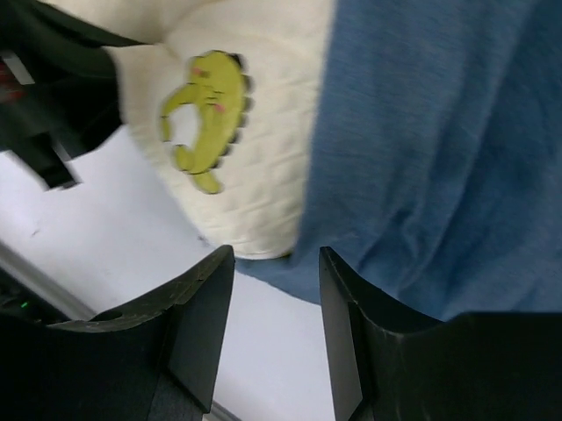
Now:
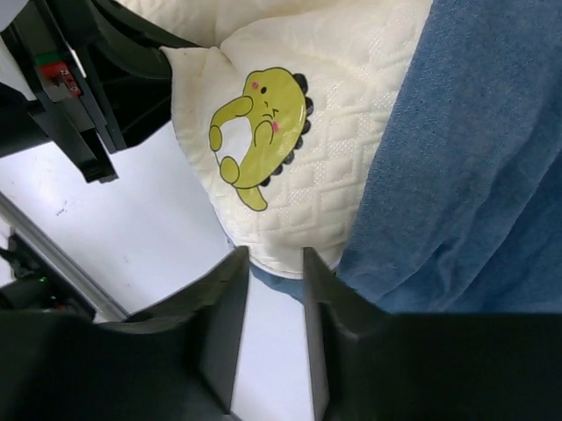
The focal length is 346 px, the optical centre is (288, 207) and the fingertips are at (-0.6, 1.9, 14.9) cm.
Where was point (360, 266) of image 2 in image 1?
[320, 238]
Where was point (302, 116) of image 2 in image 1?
[240, 93]
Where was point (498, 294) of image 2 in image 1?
[465, 256]
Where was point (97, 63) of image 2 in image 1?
[36, 64]
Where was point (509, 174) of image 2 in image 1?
[451, 132]
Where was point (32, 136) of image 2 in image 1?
out of view
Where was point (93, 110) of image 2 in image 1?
[42, 112]
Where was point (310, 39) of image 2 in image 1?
[242, 19]
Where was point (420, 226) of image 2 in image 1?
[369, 191]
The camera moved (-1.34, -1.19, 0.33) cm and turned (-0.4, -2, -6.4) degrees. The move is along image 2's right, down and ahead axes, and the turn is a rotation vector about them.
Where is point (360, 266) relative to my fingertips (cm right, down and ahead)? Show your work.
In image 1: (320, 238)
Lens distortion: small
Without the rotation = (320, 238) rotated by (0.4, 2, 6.4) degrees = (329, 240)
Disparity in x = 329 − 360 = -31 px
Pixels from centre = 329 − 288 = 41 px
Depth = (focal length × move right − pixels from centre × move ahead) / disparity = (346 × (-1.34) − 41 × 0.33) / (-31) = (-463.64 − 13.53) / (-31) = -477.17 / (-31) = 15.4 cm
Right of the camera = (x − centre x) × depth / focal length = (360 − 288) × 15.4 / 346 = 3.2 cm
Down from the camera = (y − centre y) × depth / focal length = (266 − 207) × 15.4 / 346 = 2.6 cm
Offset = (right, down, depth) − fingertips = (3.2, 2.6, 15.4) − (-0.6, 1.9, 14.9) = (3.8, 0.7, 0.5) cm
Between the fingers? maybe
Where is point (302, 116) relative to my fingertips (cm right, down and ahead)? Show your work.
In image 1: (240, 93)
Lens distortion: small
Without the rotation = (240, 93) rotated by (0.4, 2, 6.4) degrees = (265, 87)
Disparity in x = 265 − 302 = -37 px
Pixels from centre = 265 − 288 = -23 px
Depth = (focal length × move right − pixels from centre × move ahead) / disparity = (346 × (-1.34) − (-23) × 0.33) / (-37) = (-463.64 − (-7.59)) / (-37) = -456.05 / (-37) = 12.3 cm
Right of the camera = (x − centre x) × depth / focal length = (302 − 288) × 12.3 / 346 = 0.5 cm
Down from the camera = (y − centre y) × depth / focal length = (116 − 207) × 12.3 / 346 = -3.2 cm
Offset = (right, down, depth) − fingertips = (0.5, -3.2, 12.3) − (-0.6, 1.9, 14.9) = (1.1, -5.1, -2.6) cm
Between the fingers? no
